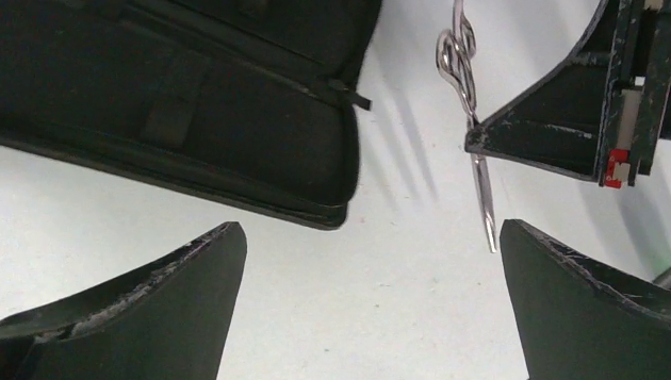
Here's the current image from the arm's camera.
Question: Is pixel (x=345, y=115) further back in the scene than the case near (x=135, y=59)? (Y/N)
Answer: Y.

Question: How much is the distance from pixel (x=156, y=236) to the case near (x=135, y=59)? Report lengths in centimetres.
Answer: ~10 centimetres.

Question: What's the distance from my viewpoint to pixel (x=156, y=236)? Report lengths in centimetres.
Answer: ~26 centimetres.

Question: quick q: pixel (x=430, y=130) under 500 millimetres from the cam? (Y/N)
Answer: Y.

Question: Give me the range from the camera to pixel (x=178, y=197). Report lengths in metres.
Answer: ~0.27 metres.

